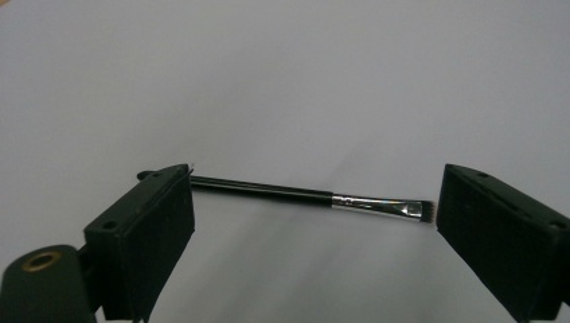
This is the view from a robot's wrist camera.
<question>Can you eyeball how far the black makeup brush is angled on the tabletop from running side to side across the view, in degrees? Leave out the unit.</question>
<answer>10</answer>
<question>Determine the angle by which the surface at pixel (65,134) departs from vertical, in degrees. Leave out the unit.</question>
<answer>90</answer>
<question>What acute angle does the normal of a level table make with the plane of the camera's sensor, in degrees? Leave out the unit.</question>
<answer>67</answer>
